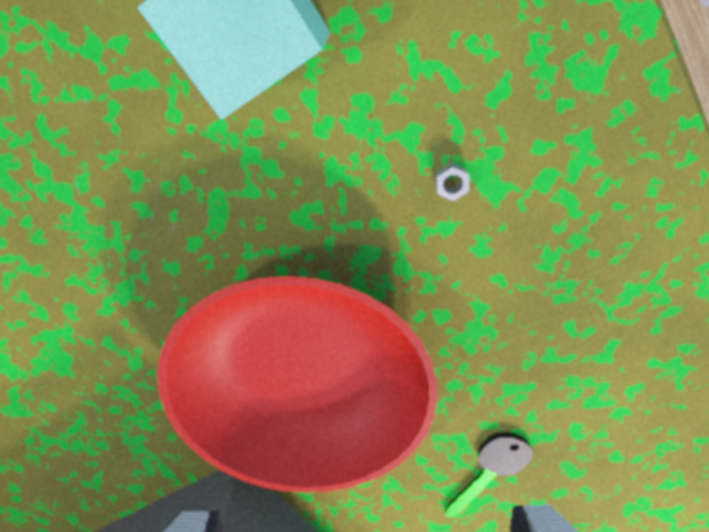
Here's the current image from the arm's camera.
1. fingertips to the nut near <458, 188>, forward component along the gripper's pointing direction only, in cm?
8.0 cm
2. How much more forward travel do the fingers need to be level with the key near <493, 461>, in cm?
7.8 cm
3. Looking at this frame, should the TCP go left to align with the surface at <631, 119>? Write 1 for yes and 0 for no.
0
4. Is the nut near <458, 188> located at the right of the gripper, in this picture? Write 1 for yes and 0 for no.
1
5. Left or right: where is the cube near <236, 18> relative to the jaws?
left
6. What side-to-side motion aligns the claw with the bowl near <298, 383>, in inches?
left by 0.9 in
